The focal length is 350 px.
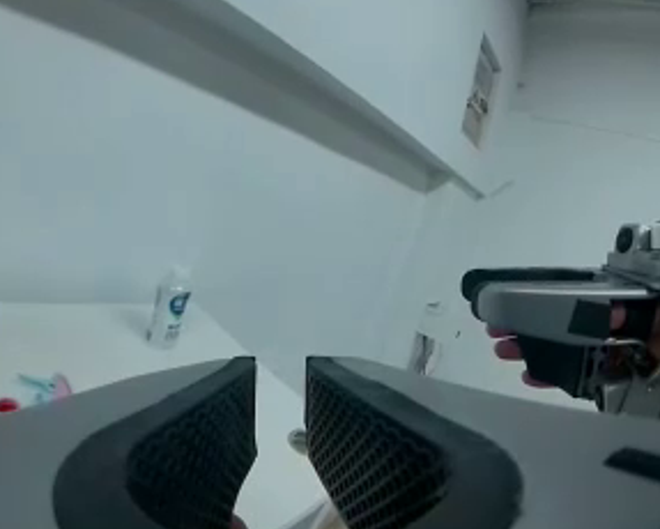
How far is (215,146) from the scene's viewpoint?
82.9cm

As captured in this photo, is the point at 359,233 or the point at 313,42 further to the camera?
the point at 359,233

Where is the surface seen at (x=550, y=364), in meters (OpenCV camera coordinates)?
(0.153, 0.074, 0.230)

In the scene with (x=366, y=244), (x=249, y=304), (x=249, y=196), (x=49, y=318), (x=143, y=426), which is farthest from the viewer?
(x=366, y=244)

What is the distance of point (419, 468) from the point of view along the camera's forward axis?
6.6 centimetres

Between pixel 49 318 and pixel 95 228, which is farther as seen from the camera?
pixel 95 228

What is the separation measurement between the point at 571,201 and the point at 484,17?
1.328 meters

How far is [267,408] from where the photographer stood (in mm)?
654

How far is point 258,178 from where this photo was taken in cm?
98.2

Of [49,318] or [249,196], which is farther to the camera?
[249,196]

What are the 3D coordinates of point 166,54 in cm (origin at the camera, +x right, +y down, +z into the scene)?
(-36.5, -46.9, 63.3)

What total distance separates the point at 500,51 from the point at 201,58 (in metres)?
1.951

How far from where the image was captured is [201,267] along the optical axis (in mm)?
943

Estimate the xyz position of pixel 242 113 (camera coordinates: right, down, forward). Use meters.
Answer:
(-0.233, -0.404, 0.854)

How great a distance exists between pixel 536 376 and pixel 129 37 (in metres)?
0.855

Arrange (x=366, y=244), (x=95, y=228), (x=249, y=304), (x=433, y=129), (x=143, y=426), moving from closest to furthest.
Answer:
(x=143, y=426)
(x=95, y=228)
(x=249, y=304)
(x=433, y=129)
(x=366, y=244)

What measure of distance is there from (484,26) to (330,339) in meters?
1.804

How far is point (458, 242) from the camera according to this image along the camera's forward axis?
234.3 cm

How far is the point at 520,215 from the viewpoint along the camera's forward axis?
226.9cm

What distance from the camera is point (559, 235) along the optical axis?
2.154 metres

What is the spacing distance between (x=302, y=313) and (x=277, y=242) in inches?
14.89

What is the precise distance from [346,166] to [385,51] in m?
0.450

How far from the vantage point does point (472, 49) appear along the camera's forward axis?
1493mm
